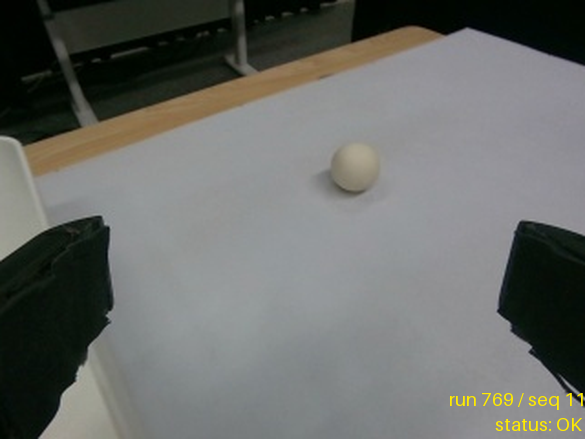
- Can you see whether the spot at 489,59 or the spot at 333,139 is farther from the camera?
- the spot at 489,59
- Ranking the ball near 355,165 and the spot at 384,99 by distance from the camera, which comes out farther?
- the spot at 384,99
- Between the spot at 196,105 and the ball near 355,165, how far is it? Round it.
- 0.25 m
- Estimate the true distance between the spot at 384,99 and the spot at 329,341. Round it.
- 0.31 m
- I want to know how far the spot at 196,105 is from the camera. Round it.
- 0.48 m
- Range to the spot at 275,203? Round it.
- 0.32 m
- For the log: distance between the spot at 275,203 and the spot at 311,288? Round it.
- 0.09 m
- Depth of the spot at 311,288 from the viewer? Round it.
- 0.27 m
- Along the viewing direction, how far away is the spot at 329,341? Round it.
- 0.24 m
